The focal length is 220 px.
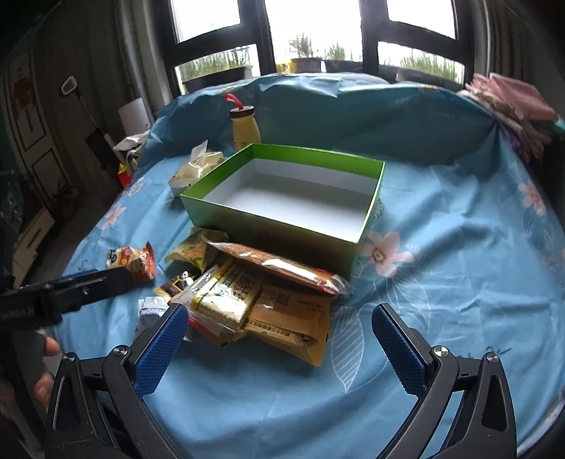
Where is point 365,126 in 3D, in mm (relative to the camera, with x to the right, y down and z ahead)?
(218, -297, 473)

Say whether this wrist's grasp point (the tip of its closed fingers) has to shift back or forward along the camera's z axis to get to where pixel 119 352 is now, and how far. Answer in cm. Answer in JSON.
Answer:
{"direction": "back", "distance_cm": 6.9}

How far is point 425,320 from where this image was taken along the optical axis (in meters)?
0.195

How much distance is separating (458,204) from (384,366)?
348 millimetres

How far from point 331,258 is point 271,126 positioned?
0.470 meters

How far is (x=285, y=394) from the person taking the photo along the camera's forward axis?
167 millimetres

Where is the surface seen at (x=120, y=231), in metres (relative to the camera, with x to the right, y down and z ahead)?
(-0.352, -0.024, 0.385)

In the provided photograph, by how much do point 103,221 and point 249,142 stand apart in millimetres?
432

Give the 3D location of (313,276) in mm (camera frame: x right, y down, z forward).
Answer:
(30, 31, 193)

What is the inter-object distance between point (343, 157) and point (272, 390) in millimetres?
352

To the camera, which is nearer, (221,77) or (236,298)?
(236,298)

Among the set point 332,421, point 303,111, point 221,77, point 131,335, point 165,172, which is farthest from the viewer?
point 221,77

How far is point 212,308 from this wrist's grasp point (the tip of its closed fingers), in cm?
9.7

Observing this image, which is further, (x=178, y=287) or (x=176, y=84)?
(x=176, y=84)

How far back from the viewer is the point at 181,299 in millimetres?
219

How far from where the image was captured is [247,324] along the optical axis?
19.9cm

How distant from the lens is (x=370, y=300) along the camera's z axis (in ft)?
0.743

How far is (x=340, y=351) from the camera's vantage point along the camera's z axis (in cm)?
19.3

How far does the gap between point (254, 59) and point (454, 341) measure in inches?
57.59

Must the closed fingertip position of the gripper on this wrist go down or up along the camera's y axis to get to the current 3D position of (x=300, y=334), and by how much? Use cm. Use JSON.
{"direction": "down", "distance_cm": 4.9}

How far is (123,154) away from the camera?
1060mm

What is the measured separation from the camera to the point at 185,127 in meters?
0.635

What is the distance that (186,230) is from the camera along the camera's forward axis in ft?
1.195

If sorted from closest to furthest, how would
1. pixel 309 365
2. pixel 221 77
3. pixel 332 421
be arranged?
pixel 332 421 → pixel 309 365 → pixel 221 77

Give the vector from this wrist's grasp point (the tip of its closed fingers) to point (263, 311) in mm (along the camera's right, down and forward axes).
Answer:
(-18, 33, 80)

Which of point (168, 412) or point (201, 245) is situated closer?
point (168, 412)

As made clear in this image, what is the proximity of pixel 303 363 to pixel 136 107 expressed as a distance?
1359 millimetres
